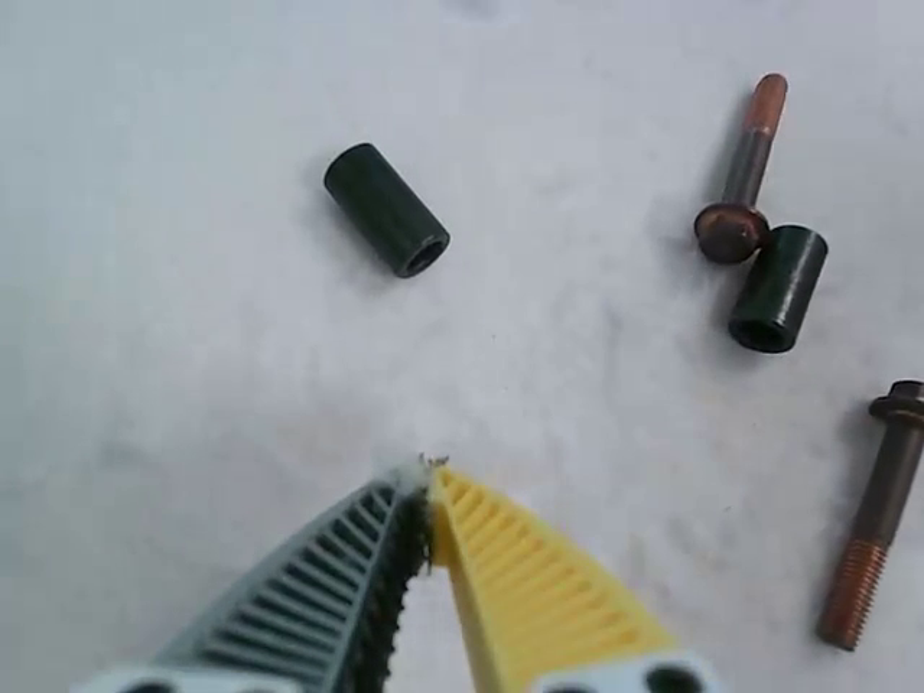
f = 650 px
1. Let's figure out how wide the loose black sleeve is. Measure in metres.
0.019 m.
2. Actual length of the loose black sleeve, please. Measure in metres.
0.039 m.
